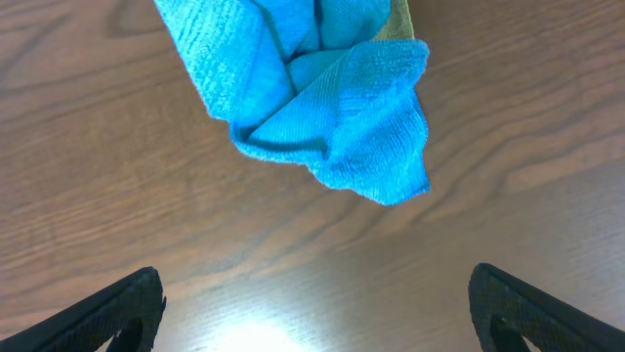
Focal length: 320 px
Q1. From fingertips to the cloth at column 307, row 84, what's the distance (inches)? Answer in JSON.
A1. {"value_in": 5.8}

